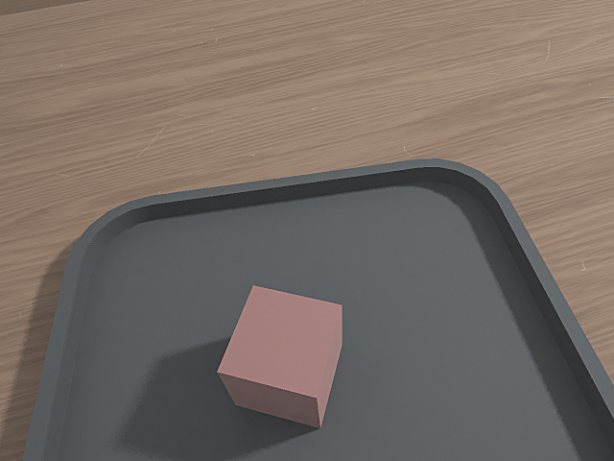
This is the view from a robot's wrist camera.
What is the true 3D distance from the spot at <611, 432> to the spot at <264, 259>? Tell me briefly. About 15.9 centimeters.
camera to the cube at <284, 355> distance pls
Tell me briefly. Roughly 16.0 centimeters.
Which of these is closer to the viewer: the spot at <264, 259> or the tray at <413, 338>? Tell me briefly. the tray at <413, 338>
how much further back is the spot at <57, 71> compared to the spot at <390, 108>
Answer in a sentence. The spot at <57, 71> is farther by 4.8 centimeters.
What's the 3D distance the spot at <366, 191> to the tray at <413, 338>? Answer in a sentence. I'd say 8.9 centimeters.
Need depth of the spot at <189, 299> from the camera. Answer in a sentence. It's 21.8 centimeters away.
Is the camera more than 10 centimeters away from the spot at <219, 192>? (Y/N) Y
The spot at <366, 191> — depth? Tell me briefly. Around 25.3 centimeters.
